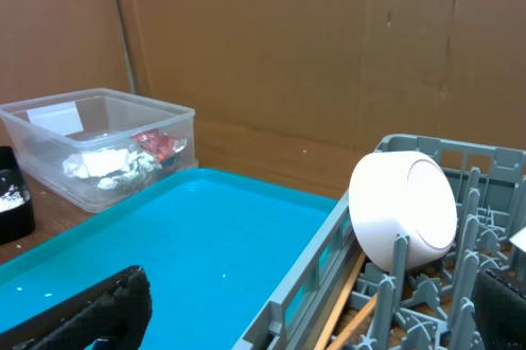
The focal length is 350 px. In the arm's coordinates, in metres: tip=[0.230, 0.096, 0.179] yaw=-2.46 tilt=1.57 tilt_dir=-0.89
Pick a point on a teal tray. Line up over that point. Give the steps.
Teal tray: pixel (214, 229)
Where the gripper would land: below the image
Error right in the image ≈ -0.122 m
Error up in the image ≈ 0.287 m
Image right, in the arm's axes = (cos(yaw), sin(yaw)) = (cos(-2.46), sin(-2.46)) = (-0.777, -0.630)
Image up, in the arm's axes = (-sin(yaw), cos(yaw)) = (0.630, -0.777)
Move = error right × image right + error up × image up = -0.122 × (-0.777, -0.630) + 0.287 × (0.630, -0.777) = (0.276, -0.146) m
Goal = tip + move = (0.230, 0.096) + (0.276, -0.146) = (0.506, -0.050) m
Distance to move = √(0.276² + (-0.146)²) = 0.312 m
Lined up already (within 0.02 m)? 0.312 ≥ 0.02, so no
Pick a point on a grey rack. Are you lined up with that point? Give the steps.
Grey rack: pixel (500, 196)
Where the gripper would land: below the image
Error right in the image ≈ 0.241 m
Error up in the image ≈ 0.310 m
Image right, in the arm's axes = (cos(yaw), sin(yaw)) = (cos(-2.46), sin(-2.46)) = (-0.777, -0.630)
Image up, in the arm's axes = (-sin(yaw), cos(yaw)) = (0.630, -0.777)
Move = error right × image right + error up × image up = 0.241 × (-0.777, -0.630) + 0.310 × (0.630, -0.777) = (0.008, -0.393) m
Goal = tip + move = (0.230, 0.096) + (0.008, -0.393) = (0.238, -0.297) m
Distance to move = √(0.008² + (-0.393)²) = 0.393 m
Lined up (within 0.02 m)? 0.393 ≥ 0.02, so no
